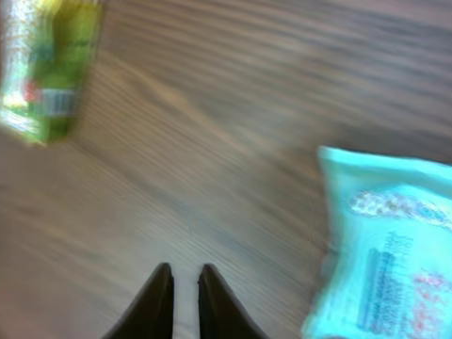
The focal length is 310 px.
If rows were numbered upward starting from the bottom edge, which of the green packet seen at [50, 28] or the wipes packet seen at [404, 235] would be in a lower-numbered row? the wipes packet
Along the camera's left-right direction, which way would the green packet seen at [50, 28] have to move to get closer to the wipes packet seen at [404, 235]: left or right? right
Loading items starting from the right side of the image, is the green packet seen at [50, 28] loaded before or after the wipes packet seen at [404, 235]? after
